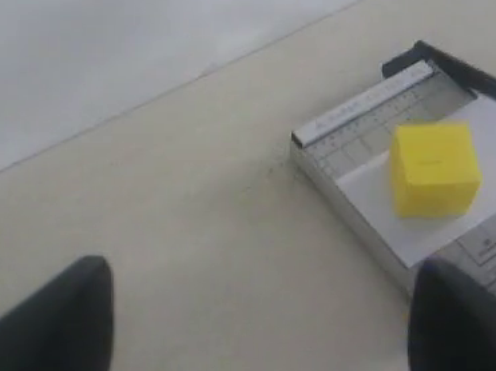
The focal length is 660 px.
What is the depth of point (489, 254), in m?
0.56
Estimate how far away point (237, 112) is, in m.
0.70
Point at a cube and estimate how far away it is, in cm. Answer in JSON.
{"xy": [436, 172], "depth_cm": 53.8}
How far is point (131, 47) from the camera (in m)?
0.64
